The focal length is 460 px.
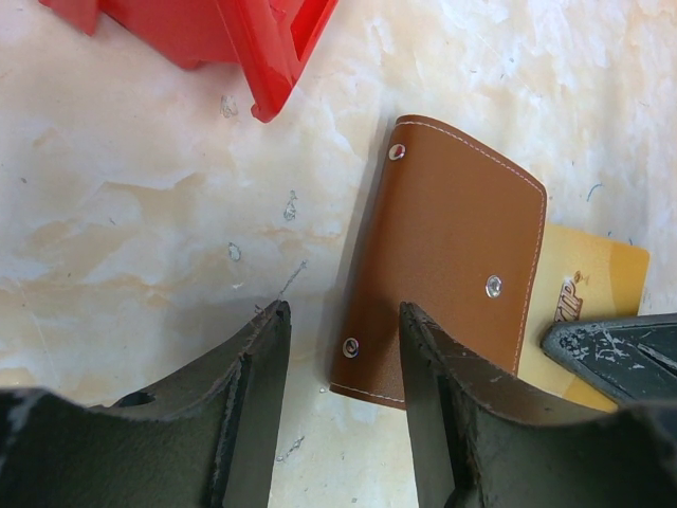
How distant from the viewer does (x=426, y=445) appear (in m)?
0.098

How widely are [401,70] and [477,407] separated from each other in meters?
0.153

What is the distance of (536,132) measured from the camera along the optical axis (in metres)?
0.229

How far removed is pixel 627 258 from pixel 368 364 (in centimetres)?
12.6

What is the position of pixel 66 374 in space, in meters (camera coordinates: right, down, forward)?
(-0.073, 0.032, 0.122)

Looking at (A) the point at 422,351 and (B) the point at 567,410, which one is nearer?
(B) the point at 567,410

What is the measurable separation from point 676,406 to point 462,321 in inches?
5.46

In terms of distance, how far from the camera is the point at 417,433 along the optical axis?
11.1cm

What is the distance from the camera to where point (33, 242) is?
0.391 feet

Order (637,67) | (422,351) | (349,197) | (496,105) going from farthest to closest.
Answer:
(637,67), (496,105), (349,197), (422,351)

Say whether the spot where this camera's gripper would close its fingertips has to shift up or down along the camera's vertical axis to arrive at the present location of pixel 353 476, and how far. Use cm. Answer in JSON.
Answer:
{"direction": "down", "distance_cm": 6.2}

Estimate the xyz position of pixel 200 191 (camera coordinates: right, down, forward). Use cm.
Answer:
(-4.3, -2.0, 14.2)

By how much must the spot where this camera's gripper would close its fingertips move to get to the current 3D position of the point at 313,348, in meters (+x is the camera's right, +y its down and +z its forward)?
(-0.009, 0.014, 0.011)

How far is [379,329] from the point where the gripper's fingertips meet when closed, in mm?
16

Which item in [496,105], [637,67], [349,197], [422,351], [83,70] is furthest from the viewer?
[637,67]

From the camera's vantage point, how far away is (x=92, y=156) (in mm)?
127

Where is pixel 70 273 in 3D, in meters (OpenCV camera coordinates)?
(-0.073, 0.005, 0.123)

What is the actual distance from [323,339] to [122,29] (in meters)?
0.116

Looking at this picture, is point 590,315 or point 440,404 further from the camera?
point 590,315

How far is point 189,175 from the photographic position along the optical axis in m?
0.141

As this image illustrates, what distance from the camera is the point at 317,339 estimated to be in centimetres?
16.1

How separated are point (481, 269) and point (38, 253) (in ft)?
0.473

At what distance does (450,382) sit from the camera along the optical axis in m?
0.085

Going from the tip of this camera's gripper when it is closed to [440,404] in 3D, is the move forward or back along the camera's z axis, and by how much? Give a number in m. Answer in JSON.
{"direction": "back", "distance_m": 0.065}

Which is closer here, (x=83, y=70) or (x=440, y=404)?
(x=440, y=404)

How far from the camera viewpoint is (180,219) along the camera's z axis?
0.139 m

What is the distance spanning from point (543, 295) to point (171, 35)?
0.543ft
